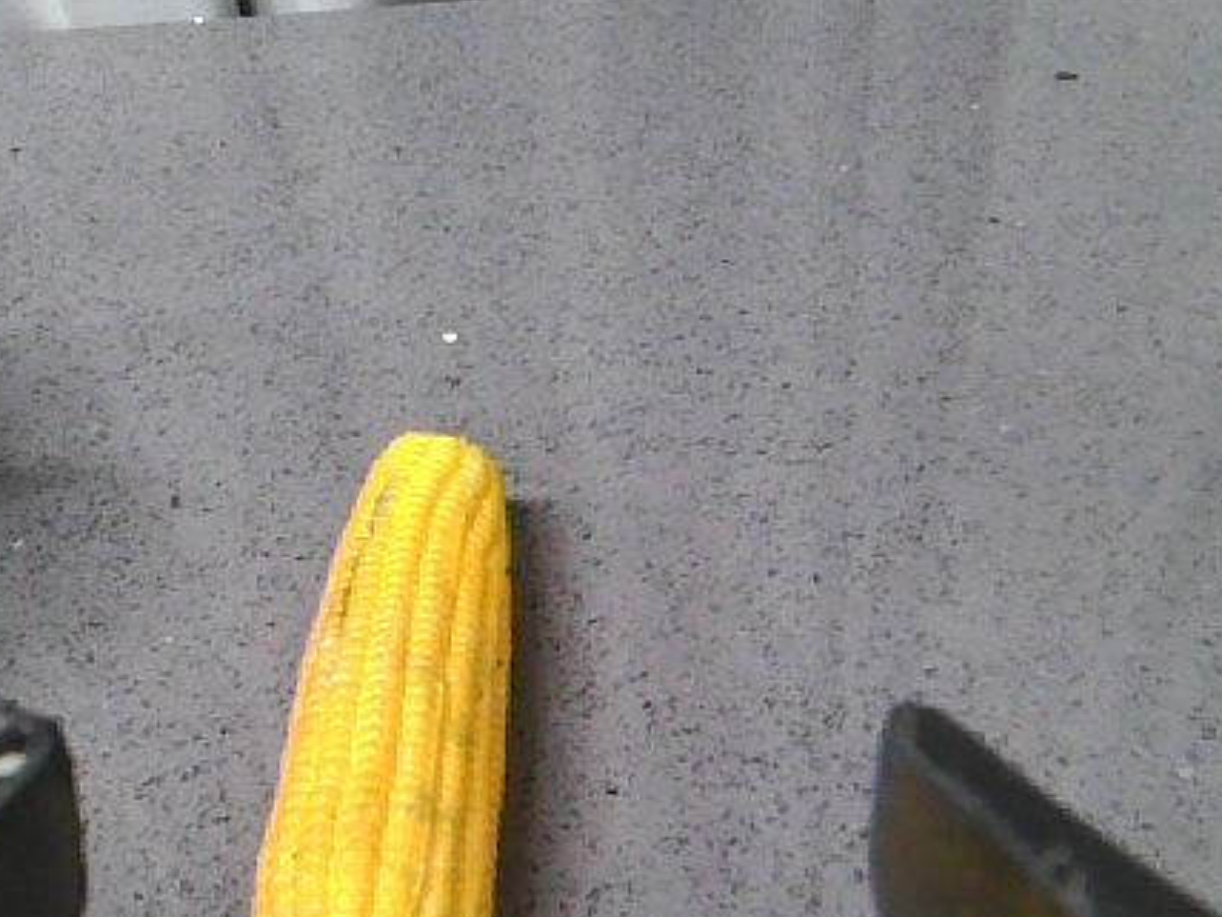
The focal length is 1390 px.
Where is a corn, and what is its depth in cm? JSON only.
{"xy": [381, 844], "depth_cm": 28.2}
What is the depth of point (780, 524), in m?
0.40
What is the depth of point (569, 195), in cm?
53.0
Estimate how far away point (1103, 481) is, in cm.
39.4
